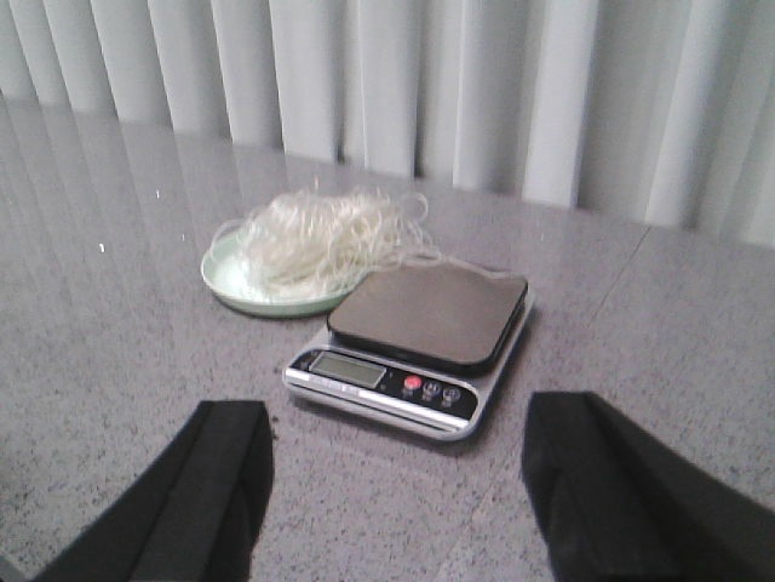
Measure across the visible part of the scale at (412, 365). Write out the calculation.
Real size ≈ 14.2 cm
Edges: (332, 313), (506, 368)
Size in pixels = sqrt((506 - 332)^2 + (368 - 313)^2) = 182 px
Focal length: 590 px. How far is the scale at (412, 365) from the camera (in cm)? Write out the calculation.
Depth = focal length * real size / size in pixels = 590 * 14.2 / 182 = 46.0 cm
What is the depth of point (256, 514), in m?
0.105
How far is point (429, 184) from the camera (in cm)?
80.9
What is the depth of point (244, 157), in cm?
93.1
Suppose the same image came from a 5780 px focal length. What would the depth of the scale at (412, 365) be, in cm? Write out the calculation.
Depth = focal length * real size / size in pixels = 5780 * 14.2 / 182 = 451.0 cm
